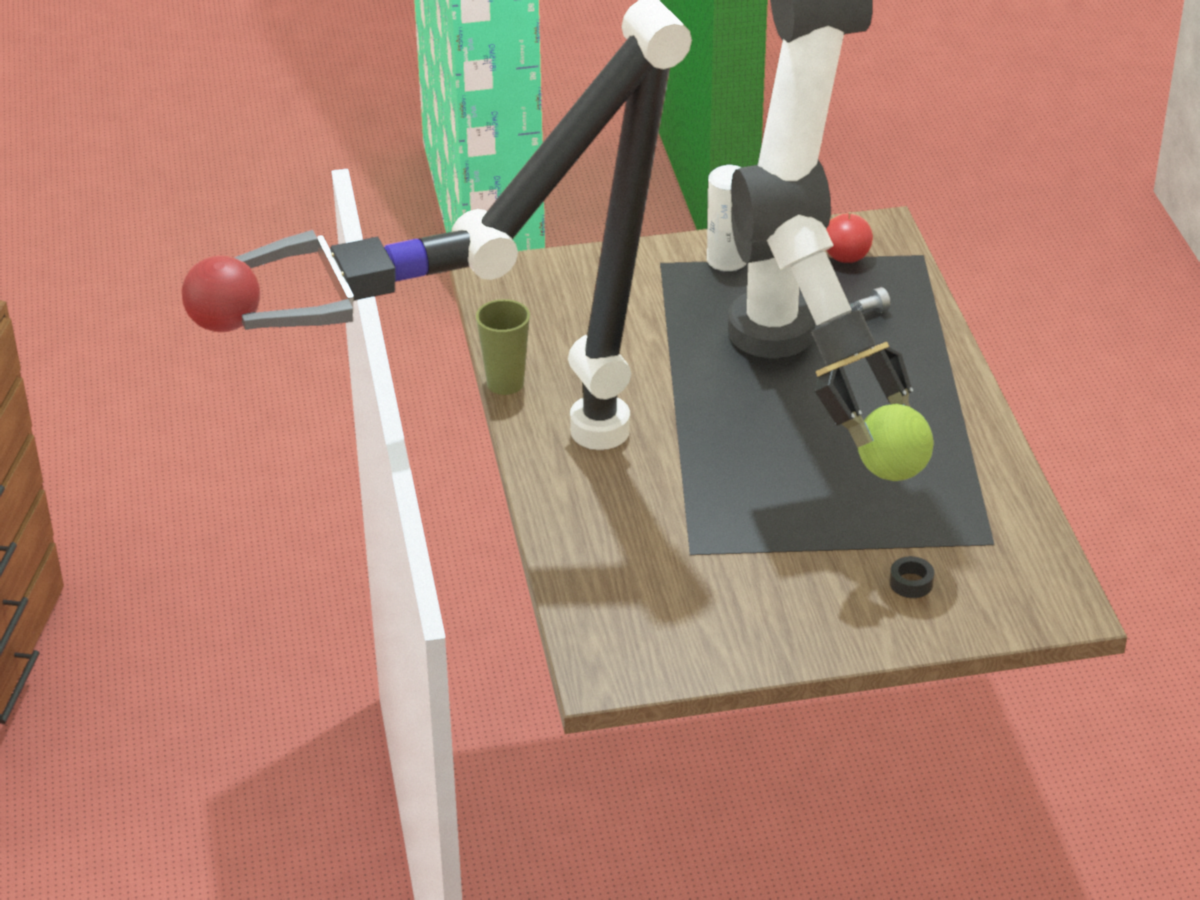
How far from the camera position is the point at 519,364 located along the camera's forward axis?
9.838ft

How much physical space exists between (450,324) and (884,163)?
975 millimetres

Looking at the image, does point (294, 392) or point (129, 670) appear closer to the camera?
point (129, 670)

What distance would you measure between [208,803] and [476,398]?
3.277 ft

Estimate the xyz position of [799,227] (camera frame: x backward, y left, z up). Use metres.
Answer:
(-2.708, -0.218, 0.243)

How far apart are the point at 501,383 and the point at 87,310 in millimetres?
1711

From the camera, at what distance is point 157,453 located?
13.759 feet

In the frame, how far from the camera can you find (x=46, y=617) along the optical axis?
3855 mm

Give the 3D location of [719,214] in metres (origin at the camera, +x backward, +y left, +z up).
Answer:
(-3.158, -0.152, 0.299)

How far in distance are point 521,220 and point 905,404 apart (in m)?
0.476

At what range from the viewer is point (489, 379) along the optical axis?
3018 mm

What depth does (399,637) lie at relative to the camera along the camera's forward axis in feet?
9.715

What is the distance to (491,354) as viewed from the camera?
2982mm

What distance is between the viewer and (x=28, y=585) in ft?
12.422

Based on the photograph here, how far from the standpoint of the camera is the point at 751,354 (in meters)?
3.075

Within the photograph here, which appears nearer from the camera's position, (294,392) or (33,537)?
(33,537)

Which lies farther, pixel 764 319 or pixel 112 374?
pixel 112 374

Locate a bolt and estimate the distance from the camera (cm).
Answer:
(873, 302), 312.8 cm
